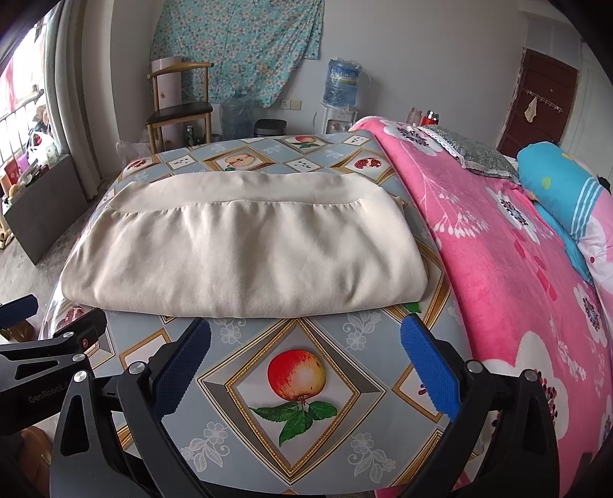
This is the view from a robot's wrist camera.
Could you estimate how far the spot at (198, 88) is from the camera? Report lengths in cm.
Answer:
141.1 cm.
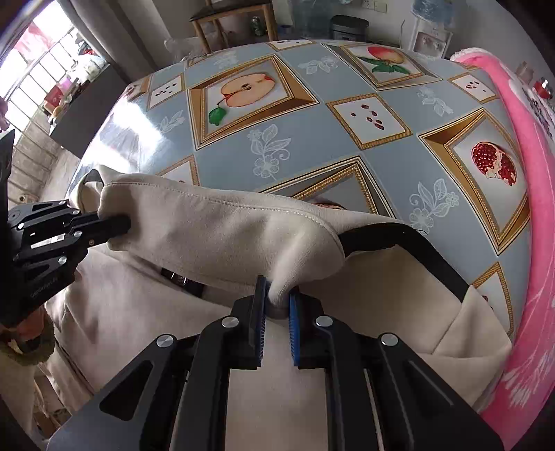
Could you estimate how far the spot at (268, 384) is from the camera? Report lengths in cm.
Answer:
10.5 cm.
